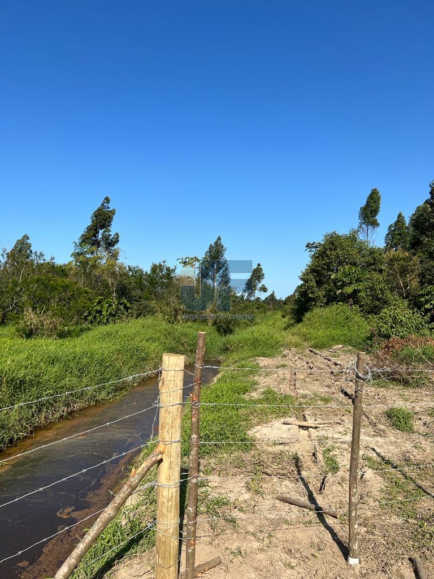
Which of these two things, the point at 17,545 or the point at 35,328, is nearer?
the point at 17,545

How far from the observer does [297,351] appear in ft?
42.7

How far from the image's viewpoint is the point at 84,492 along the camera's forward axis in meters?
5.16

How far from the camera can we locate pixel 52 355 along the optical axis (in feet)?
27.3

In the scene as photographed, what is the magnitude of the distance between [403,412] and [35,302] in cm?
1082

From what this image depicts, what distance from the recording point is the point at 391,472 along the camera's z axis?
4223 mm

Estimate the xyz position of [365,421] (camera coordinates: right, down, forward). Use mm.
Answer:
(2416, 2141, 5867)

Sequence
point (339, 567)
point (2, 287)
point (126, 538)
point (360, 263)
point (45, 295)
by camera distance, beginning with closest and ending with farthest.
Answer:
1. point (339, 567)
2. point (126, 538)
3. point (45, 295)
4. point (2, 287)
5. point (360, 263)

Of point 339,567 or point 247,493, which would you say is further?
point 247,493

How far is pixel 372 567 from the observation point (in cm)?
284

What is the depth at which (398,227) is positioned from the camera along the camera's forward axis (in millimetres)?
36906

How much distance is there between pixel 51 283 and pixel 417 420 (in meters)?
11.0

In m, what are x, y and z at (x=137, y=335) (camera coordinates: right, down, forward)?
(-2.94, 1.70, 13.38)

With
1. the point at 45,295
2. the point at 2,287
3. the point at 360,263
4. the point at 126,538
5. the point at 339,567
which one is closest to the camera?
the point at 339,567

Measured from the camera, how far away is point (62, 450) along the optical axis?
252 inches

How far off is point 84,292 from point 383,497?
38.7 ft

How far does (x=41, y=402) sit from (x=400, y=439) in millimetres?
6496

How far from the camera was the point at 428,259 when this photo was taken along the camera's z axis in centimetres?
1602

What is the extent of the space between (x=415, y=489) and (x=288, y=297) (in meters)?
30.3

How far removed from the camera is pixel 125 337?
1262cm

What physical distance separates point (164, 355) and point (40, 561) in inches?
125

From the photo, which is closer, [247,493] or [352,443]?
[352,443]

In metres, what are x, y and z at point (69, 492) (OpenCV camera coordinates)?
(-2.10, 2.89, 5.15)
